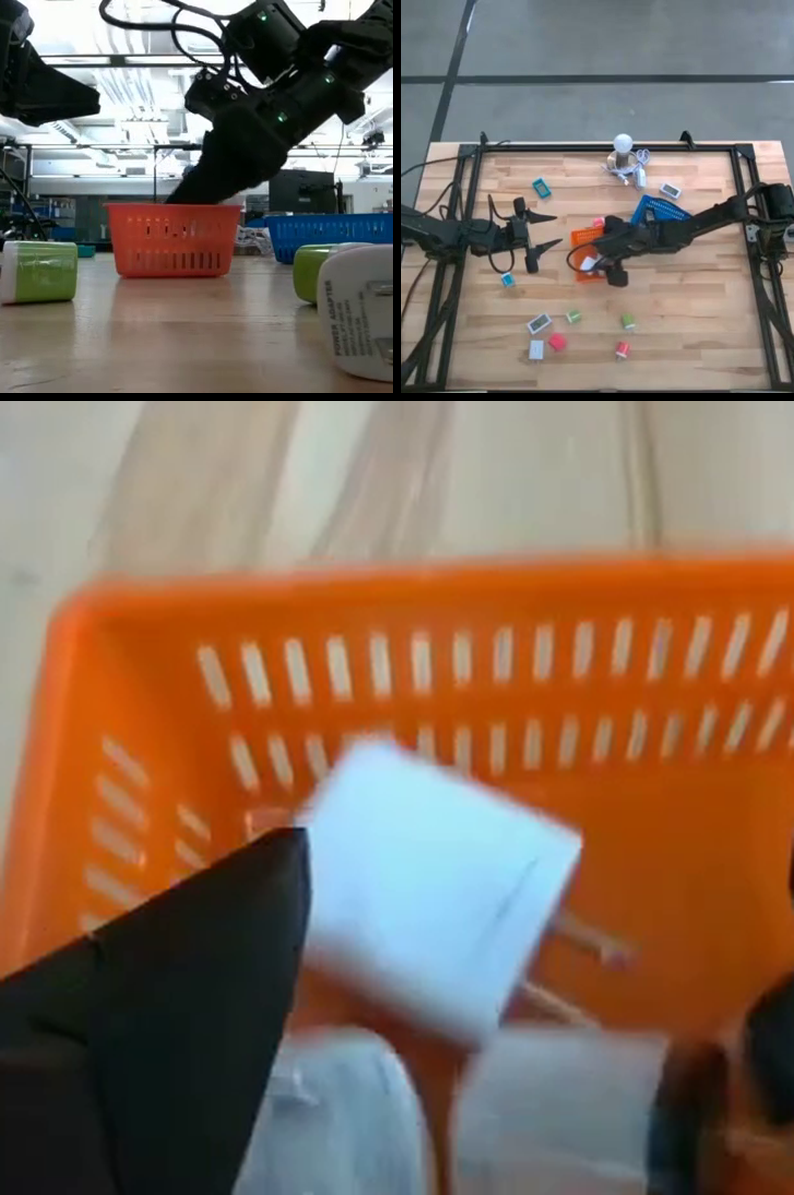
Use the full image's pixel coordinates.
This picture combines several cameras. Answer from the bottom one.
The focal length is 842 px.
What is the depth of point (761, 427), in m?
0.24
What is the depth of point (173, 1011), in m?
0.07
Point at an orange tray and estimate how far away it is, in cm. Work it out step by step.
Location: (551, 695)
Edge pixels: (580, 560), (599, 1017)
Size in the image = √((599 - 580)² + (1017 - 560)²) = 457 px
Real size ≈ 8.3 cm
Distance = focal length · real size / size in the image = 842 · 8.3 / 457 = 15.3 cm
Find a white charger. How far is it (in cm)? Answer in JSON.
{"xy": [430, 890], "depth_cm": 13.6}
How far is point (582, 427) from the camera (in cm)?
23.7
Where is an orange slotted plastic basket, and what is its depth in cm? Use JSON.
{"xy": [574, 761], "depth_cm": 17.2}
